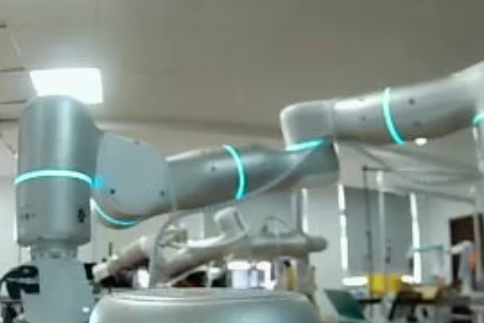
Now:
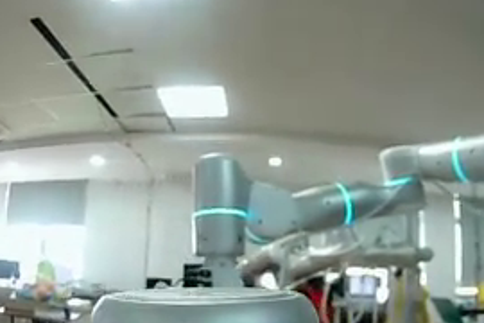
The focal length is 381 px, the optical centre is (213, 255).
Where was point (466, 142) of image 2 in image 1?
[402, 93]
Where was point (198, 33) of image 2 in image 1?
[77, 7]
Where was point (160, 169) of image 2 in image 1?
hidden
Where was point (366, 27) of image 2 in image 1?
[261, 6]
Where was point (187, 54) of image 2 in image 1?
[64, 32]
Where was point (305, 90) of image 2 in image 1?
[188, 74]
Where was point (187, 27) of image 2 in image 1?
[66, 1]
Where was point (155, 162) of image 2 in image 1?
hidden
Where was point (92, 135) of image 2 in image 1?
out of view
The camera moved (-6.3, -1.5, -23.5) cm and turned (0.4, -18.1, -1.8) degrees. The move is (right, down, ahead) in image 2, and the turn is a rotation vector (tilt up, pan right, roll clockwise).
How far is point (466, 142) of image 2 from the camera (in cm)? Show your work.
Match in image 1: (402, 93)
Lens distortion: too large to triangulate
Depth ~ 64.3 cm
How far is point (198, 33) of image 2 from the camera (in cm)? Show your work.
Match in image 1: (77, 7)
Lens distortion: too large to triangulate
Depth ~ 230.0 cm
